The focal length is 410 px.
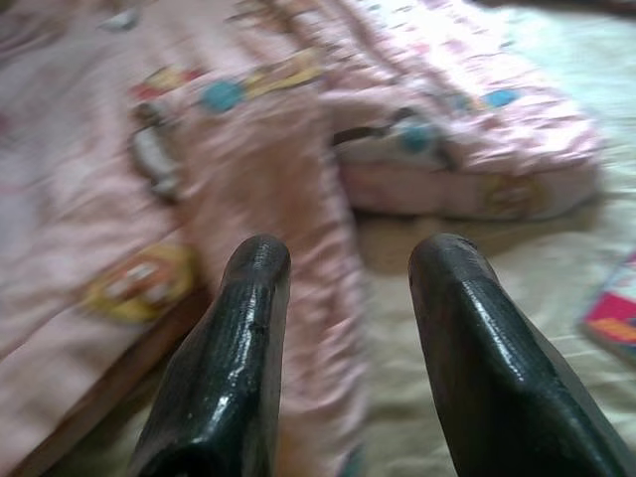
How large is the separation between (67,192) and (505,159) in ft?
1.392

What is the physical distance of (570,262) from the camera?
1.250ft

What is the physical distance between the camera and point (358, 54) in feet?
2.001

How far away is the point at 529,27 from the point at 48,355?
1.015 metres

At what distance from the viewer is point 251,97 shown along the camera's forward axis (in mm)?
331

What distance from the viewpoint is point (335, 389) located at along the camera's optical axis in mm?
258

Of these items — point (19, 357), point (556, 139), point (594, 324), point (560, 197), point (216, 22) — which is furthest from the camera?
point (216, 22)

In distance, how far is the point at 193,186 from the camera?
0.312 meters

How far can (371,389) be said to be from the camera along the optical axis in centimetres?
28.7

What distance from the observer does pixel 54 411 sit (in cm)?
21.7

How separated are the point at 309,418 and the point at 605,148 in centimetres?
53.2

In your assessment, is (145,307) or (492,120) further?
(492,120)

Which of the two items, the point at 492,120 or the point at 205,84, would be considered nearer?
the point at 205,84

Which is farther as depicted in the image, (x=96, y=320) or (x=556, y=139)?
(x=556, y=139)

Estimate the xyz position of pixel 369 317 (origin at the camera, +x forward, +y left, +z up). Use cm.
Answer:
(32.6, -4.3, -6.4)

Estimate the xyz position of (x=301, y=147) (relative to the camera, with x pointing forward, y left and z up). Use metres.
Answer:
(0.301, 0.011, 0.068)

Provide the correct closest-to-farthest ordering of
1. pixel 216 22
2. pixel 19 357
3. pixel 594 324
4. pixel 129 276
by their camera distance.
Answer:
pixel 19 357, pixel 129 276, pixel 594 324, pixel 216 22

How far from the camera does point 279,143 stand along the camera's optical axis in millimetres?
301

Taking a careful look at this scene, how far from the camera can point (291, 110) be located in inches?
12.11

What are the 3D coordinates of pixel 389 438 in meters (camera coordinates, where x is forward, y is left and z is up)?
(0.269, -0.050, -0.135)

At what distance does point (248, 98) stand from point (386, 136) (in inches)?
4.85

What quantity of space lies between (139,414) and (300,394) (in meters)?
0.112

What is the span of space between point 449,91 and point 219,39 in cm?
39.5
